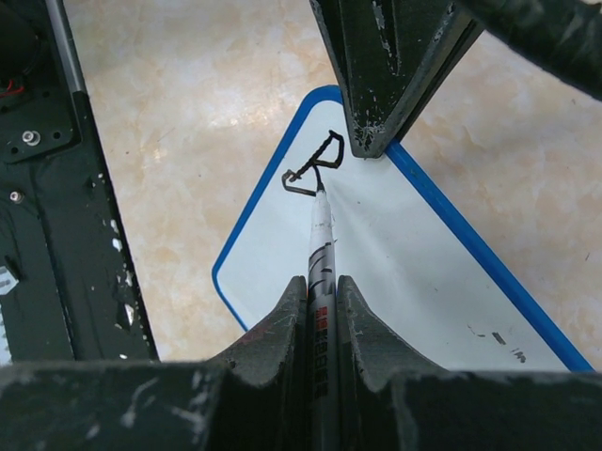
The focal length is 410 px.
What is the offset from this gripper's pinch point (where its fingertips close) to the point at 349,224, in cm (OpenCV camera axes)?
(1.4, -2.2, 4.1)

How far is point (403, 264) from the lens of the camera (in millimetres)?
177

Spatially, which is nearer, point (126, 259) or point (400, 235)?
point (400, 235)

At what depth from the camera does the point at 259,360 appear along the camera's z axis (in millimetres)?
75

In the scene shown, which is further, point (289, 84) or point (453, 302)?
point (289, 84)

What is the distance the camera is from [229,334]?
1.126 feet

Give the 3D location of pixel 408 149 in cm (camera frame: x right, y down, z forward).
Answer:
(9.1, -6.3, 33.4)

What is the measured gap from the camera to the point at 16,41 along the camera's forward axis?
1.185 ft

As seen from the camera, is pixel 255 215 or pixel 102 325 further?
pixel 102 325

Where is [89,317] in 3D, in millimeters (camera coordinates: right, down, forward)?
(-180, 79, 362)

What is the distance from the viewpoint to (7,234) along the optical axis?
0.377 metres

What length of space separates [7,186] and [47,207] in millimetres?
41

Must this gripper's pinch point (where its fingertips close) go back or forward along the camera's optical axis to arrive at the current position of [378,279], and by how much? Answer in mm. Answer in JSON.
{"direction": "forward", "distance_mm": 43}

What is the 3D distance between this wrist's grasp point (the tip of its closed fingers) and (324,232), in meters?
0.021

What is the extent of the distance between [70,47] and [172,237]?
0.673 feet

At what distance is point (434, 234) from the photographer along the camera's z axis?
0.519 feet

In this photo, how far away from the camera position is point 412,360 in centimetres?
7.3

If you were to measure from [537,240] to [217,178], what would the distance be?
271 millimetres

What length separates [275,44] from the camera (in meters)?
0.362

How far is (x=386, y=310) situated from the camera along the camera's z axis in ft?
0.647

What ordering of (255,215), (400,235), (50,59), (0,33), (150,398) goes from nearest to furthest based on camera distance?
(150,398), (400,235), (255,215), (0,33), (50,59)

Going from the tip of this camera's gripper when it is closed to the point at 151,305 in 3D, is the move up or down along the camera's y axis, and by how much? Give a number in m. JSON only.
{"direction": "down", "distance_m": 0.047}

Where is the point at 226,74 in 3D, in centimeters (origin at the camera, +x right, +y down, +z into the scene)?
(-6.5, -13.3, 36.6)

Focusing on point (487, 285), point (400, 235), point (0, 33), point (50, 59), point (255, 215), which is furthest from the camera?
point (50, 59)

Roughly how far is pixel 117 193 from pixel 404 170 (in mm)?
294

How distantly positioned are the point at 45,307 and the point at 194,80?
235mm

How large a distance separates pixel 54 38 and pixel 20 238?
183mm
